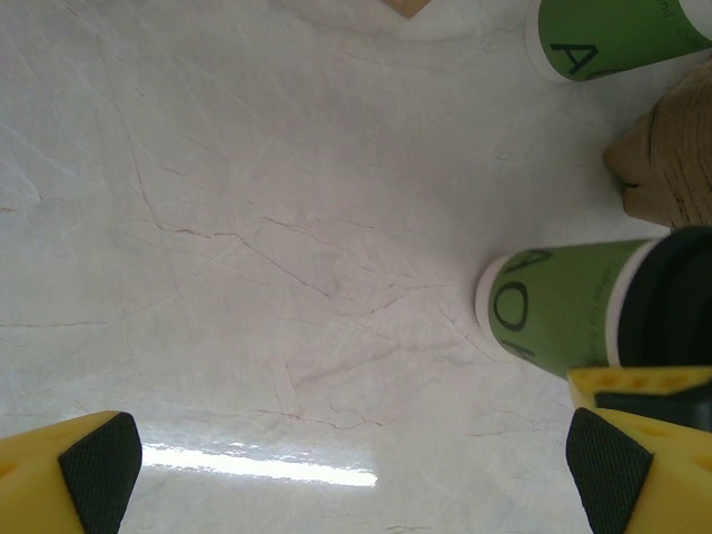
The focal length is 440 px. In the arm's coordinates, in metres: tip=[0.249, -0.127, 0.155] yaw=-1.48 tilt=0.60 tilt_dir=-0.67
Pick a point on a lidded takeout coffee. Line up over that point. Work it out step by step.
Lidded takeout coffee: pixel (556, 306)
Spot straight below the gripper: (233, 331)
Error right in the image ~ 0.135 m
Error up in the image ~ 0.013 m
Image right, in the arm's axes = (cos(yaw), sin(yaw)) = (cos(-1.48), sin(-1.48)) = (0.091, -0.996)
Image up, in the arm's axes = (-sin(yaw), cos(yaw)) = (0.996, 0.091)
Move = error right * image right + error up * image up = 0.135 * (0.091, -0.996) + 0.013 * (0.996, 0.091) = (0.025, -0.133) m
Goal = tip + move = (0.249, -0.127) + (0.025, -0.133) = (0.274, -0.260) m
Distance to move = sqrt(0.025**2 + (-0.133)**2) = 0.135 m
Lined up before the move (within 0.02 m)? 0.135 >= 0.02, so no
